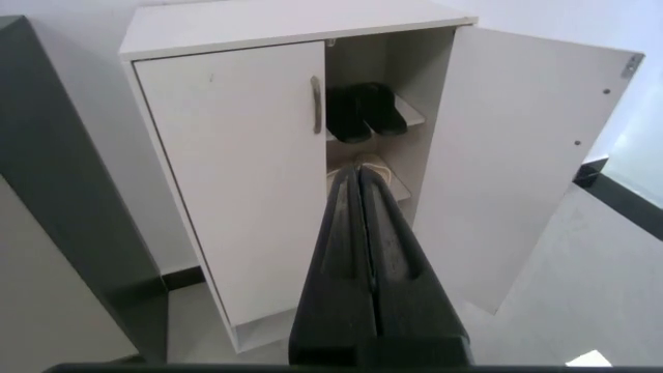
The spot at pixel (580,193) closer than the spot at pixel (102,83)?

No.

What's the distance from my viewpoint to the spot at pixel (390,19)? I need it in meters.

0.515m.

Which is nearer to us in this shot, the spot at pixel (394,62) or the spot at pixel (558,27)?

The spot at pixel (394,62).

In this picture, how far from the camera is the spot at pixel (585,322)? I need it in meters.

0.999m.

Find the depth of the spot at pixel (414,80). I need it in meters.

0.702m.

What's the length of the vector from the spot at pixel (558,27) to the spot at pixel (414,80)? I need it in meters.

0.608m.

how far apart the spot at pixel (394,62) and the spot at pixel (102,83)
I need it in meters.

0.603m.

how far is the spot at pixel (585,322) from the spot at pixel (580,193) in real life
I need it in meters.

0.583m.

